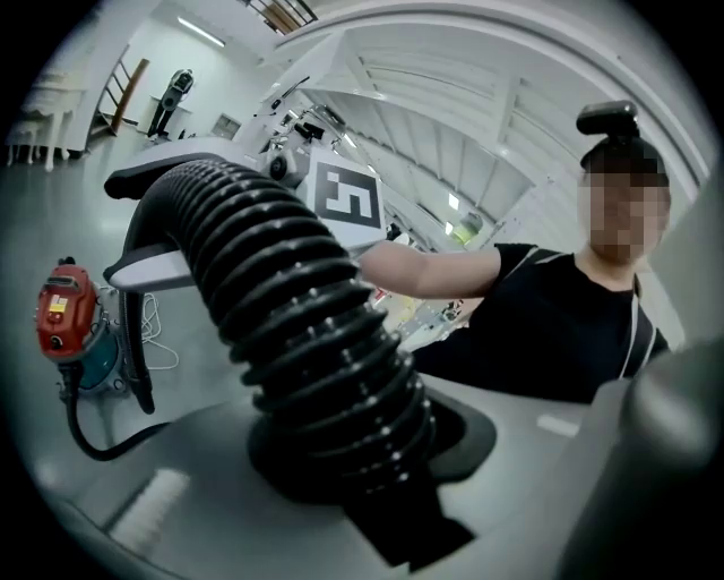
### Check which of the point at (388,150) and the point at (500,177) is farther from the camera.
the point at (388,150)

### Could you estimate how far the point at (407,228) is from the camera, in m?
1.202 m

### How far from the camera would you say the point at (455,189) is, in m?
1.032 m

### Tell me how far into the scene the point at (253,151) sits, measured from the camera. Answer in m.
1.190 m

### Guess how far the point at (509,239) is from the lens. Answer in m.
0.459 m

